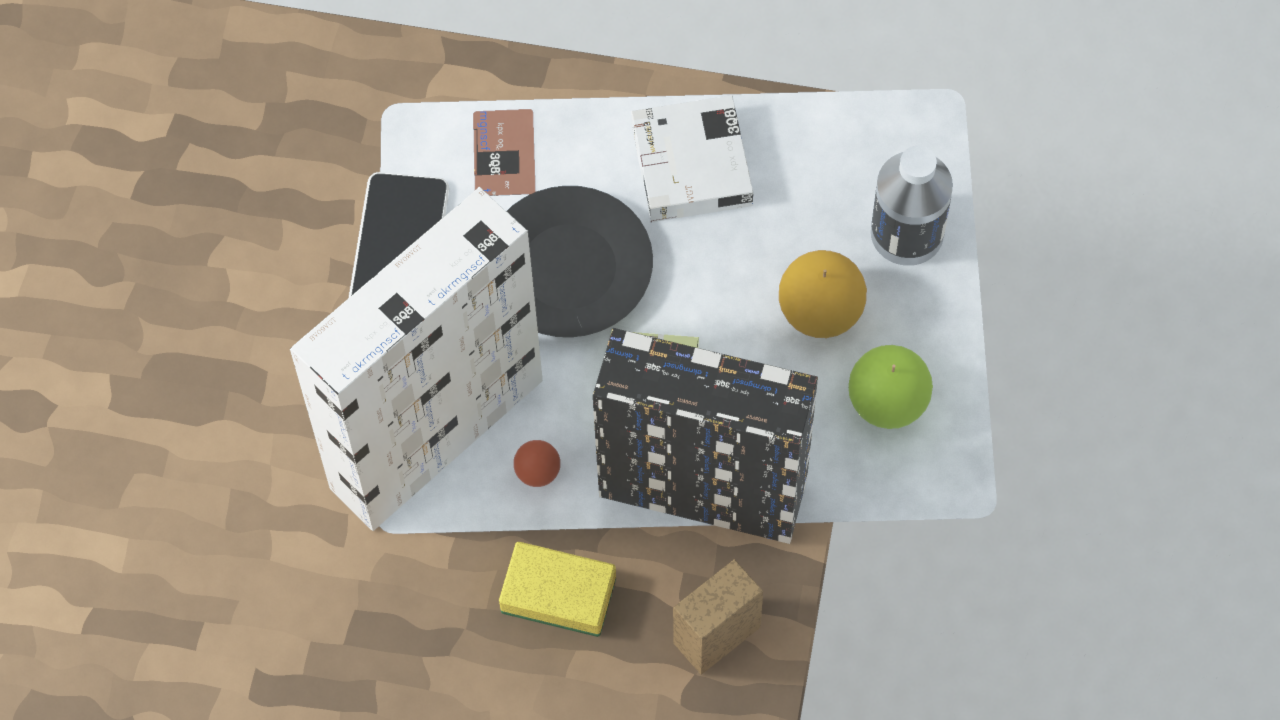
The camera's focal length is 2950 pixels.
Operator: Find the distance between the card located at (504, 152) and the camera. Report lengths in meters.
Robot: 2.63
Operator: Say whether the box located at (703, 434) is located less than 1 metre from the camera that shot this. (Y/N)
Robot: N
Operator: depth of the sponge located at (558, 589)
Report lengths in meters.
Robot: 2.43
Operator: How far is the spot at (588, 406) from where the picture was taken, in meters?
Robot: 2.53
